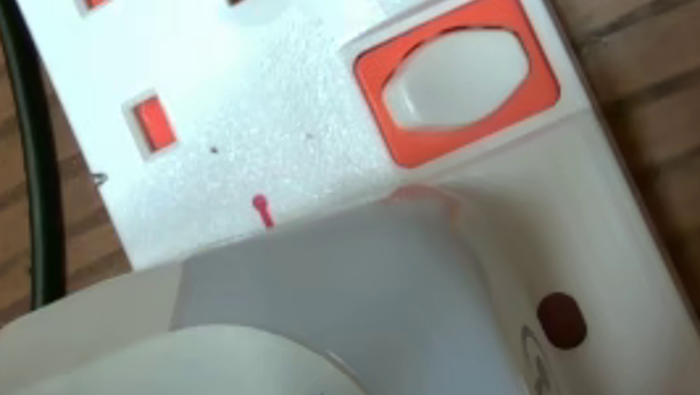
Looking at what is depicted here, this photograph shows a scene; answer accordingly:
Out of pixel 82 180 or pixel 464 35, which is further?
pixel 82 180

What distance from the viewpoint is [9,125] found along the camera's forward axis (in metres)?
0.153

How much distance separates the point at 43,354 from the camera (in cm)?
9.0

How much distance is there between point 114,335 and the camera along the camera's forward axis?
0.282 feet

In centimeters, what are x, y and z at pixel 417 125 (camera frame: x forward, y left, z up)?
(10.5, -0.8, 0.9)

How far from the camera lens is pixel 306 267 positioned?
82 millimetres

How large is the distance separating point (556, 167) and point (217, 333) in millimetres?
48

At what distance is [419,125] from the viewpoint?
0.105 metres

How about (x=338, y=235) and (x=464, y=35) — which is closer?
(x=338, y=235)

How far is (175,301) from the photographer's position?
8.5 centimetres

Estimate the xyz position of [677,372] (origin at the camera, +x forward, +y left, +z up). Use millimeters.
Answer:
(108, -38, -21)

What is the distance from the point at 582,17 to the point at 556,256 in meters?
0.037

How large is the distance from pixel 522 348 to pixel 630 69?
0.181ft

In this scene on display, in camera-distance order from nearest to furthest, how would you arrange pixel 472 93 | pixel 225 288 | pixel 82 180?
pixel 225 288 → pixel 472 93 → pixel 82 180

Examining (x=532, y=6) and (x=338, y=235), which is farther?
(x=532, y=6)

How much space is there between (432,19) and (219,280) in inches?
1.71

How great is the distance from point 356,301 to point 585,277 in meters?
0.039

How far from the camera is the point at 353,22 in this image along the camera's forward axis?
0.106 metres

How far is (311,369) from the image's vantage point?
0.255ft

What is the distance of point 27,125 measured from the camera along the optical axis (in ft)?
0.489

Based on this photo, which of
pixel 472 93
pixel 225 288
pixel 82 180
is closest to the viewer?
pixel 225 288

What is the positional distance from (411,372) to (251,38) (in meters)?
0.052

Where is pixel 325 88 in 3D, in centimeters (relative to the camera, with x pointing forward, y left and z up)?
(10.8, 0.3, 1.4)
